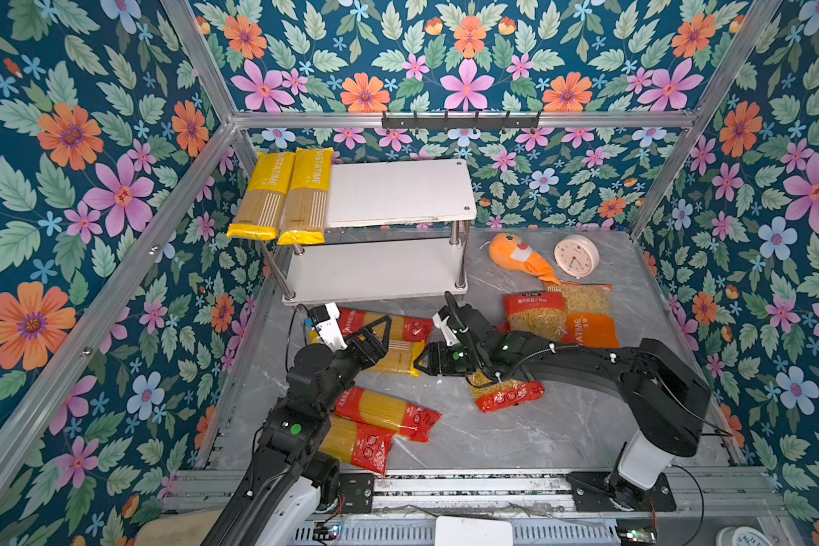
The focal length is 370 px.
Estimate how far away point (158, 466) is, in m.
0.742
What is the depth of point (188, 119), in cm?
82.7
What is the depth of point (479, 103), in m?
0.940
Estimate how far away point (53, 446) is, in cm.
55.1
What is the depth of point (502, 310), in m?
1.033
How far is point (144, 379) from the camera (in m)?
0.717
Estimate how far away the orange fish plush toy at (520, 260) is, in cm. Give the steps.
Opposite edges: (491, 236), (550, 284)
Actual span ≈ 21.9 cm
Span in the image = √((550 - 491)² + (284 - 236)²) = 76 px
Depth = focal length × actual span / span in the image = 370 × 21.9 / 76 = 106.6 cm
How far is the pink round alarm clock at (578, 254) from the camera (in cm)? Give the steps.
Opposite edges: (562, 239), (593, 270)
Actual span ≈ 12.5 cm
Span in the image = √((593 - 562)² + (270 - 239)²) = 44 px
Depth = focal length × actual span / span in the image = 370 × 12.5 / 44 = 105.1 cm
